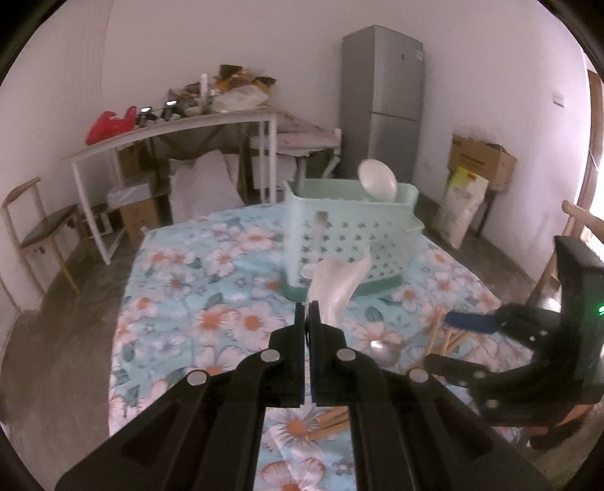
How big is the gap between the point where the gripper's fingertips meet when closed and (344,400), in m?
0.068

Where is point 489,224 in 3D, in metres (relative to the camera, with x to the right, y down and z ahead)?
(1.442, -0.233, 1.354)

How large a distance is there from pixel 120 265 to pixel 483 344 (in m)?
1.533

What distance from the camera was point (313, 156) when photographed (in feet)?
6.329

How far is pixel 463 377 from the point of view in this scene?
0.112m

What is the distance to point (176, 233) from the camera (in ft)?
1.307

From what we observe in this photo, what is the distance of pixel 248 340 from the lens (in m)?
0.221

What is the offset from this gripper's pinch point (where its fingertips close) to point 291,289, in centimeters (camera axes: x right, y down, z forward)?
(-1.4, 0.8, 15.3)

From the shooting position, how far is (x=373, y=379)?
0.063 meters

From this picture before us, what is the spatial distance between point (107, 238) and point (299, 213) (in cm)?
175.7

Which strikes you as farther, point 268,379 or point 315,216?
point 315,216

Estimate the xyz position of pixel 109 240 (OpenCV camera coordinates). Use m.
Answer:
(-1.364, -0.096, 1.222)

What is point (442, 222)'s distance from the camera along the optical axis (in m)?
1.322

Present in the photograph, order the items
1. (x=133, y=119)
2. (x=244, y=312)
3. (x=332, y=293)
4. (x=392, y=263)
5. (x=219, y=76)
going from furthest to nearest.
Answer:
1. (x=219, y=76)
2. (x=133, y=119)
3. (x=392, y=263)
4. (x=244, y=312)
5. (x=332, y=293)

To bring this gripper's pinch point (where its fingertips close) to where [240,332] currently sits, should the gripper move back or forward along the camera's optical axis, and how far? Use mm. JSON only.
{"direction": "forward", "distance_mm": 98}

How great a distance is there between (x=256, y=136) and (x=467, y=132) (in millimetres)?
1636

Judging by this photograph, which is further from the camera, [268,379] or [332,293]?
[332,293]

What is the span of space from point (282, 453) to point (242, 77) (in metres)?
2.043

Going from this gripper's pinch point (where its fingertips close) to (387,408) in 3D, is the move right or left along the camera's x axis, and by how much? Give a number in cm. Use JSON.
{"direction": "right", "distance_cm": 2.4}

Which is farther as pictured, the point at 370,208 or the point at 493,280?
the point at 493,280

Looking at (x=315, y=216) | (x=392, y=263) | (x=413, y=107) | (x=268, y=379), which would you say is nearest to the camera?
(x=268, y=379)

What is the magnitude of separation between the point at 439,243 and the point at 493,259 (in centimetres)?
44.6

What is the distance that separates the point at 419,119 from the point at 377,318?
2.235 metres

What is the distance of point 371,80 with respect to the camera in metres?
1.451

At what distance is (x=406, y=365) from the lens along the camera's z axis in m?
0.210

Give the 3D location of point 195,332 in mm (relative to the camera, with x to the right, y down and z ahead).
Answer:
(-121, 88, 233)

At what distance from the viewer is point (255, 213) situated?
42.6cm
